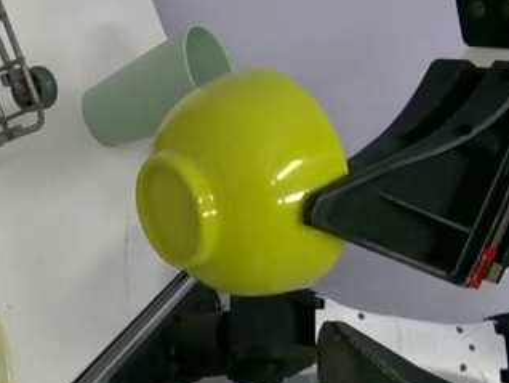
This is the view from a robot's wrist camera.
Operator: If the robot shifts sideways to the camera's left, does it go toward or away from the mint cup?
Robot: Toward.
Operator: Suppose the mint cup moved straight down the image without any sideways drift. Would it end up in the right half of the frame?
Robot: No.
